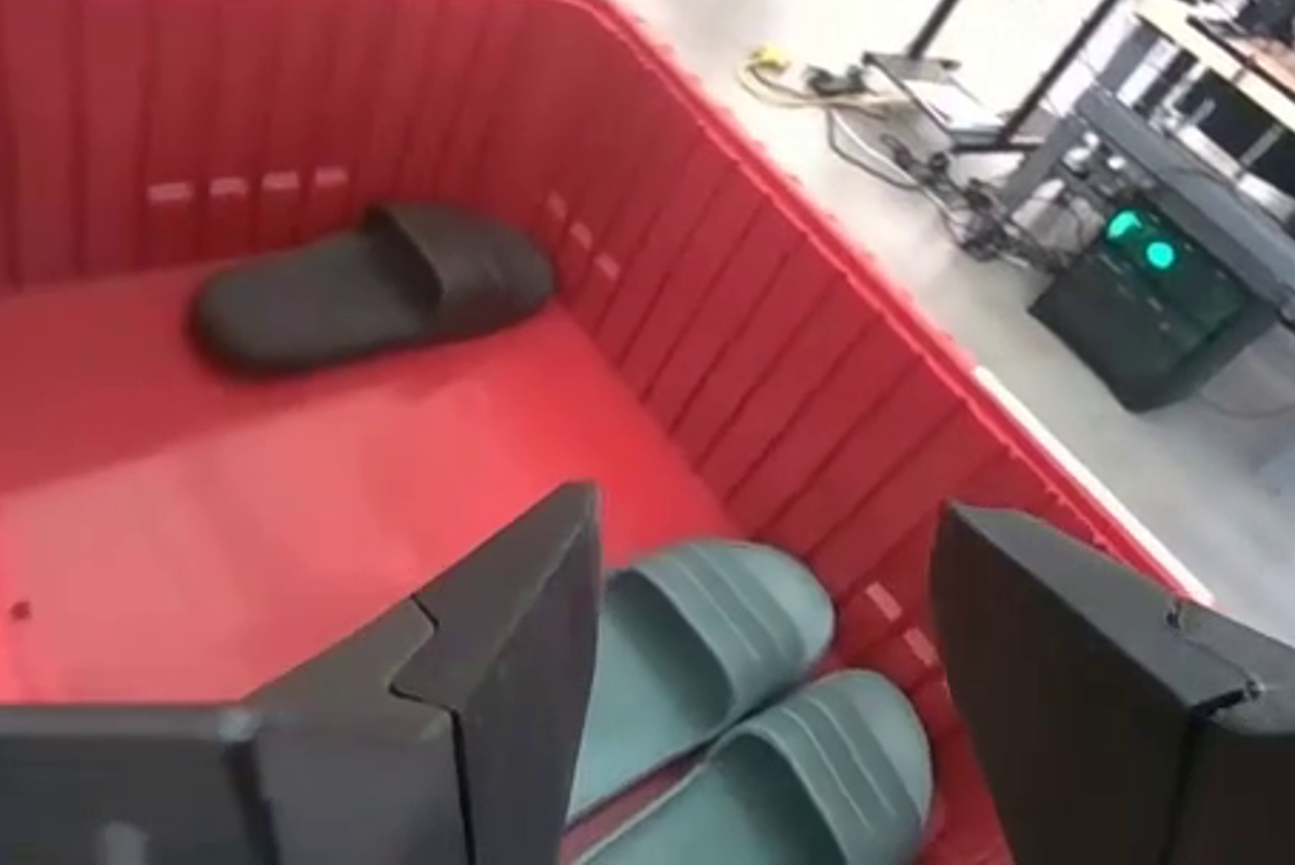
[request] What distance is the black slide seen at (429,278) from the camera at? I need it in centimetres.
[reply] 58.9 cm.
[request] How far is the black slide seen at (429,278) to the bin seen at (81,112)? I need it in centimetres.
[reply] 20.6 cm.
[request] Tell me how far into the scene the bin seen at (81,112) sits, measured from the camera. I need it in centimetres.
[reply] 45.2 cm.
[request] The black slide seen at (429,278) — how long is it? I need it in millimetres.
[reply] 224 mm.
